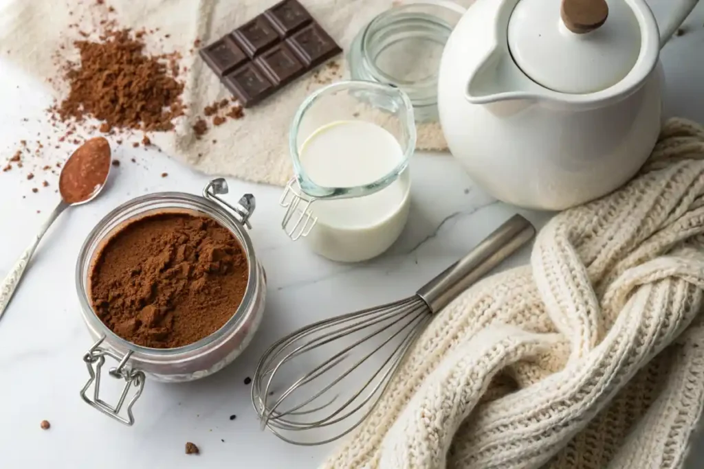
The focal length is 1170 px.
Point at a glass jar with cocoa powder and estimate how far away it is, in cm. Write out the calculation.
Location: (146, 349)
Endpoints: (104, 413), (226, 185)
Apparent span = √((226 - 104)² + (413 - 185)²) = 259 px
Real span ≈ 15.0 cm
Distance from the camera = focal length × real span / apparent span = 1170 × 15.0 / 259 = 67.8 cm
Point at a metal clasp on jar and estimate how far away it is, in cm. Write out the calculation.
Location: (115, 373)
Endpoints: (95, 342), (130, 425)
Apparent span = √((130 - 95)² + (425 - 342)²) = 90 px
Real span ≈ 5.1 cm
Distance from the camera = focal length × real span / apparent span = 1170 × 5.1 / 90 = 66.3 cm
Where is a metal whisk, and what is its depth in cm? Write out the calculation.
Location: (359, 350)
Endpoints: (262, 424), (529, 224)
Apparent span = √((529 - 262)² + (424 - 224)²) = 334 px
Real span ≈ 20.2 cm
Distance from the camera = focal length × real span / apparent span = 1170 × 20.2 / 334 = 70.8 cm
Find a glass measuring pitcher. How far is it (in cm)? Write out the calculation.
Location: (349, 163)
Endpoints: (322, 254), (372, 82)
Apparent span = √((372 - 322)² + (254 - 82)²) = 179 px
Real span ≈ 10.9 cm
Distance from the camera = focal length × real span / apparent span = 1170 × 10.9 / 179 = 71.2 cm
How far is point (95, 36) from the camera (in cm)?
79.7
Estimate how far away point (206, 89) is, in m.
0.78
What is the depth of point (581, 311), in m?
0.66
